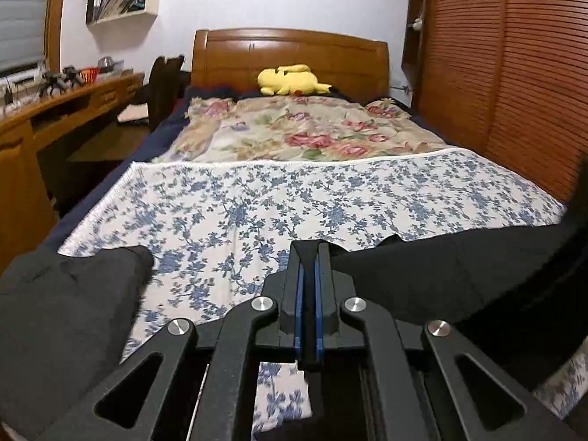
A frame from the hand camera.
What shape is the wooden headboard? It is a wide rectangle with rounded top corners.
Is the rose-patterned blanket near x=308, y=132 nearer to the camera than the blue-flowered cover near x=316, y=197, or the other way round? blue-flowered cover
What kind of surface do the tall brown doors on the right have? Horizontal slats
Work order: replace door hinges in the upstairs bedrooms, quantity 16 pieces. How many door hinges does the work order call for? 16 pieces
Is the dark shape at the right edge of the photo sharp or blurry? The dark shape at the right edge looks blurry.
